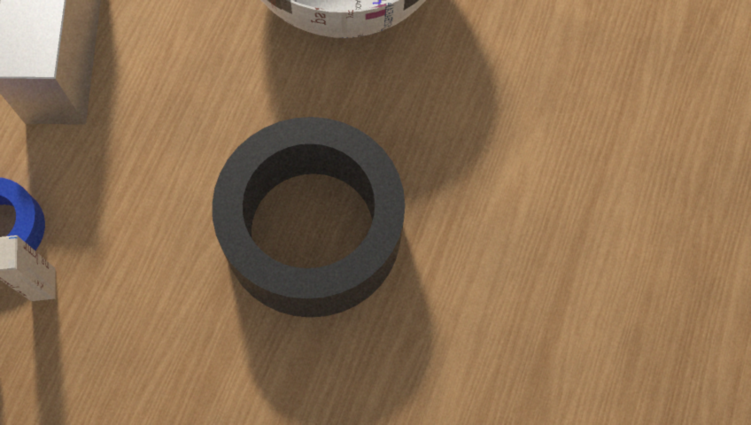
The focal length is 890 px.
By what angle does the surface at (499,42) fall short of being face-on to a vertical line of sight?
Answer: approx. 0°
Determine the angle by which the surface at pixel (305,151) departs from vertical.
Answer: approx. 0°
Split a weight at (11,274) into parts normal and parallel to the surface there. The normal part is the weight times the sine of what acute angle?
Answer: approx. 1°
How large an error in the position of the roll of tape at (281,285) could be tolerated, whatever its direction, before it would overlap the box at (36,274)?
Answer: approx. 4.0 inches
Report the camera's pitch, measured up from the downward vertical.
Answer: approx. 19°
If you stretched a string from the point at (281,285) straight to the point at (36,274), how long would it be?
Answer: approx. 5.6 inches
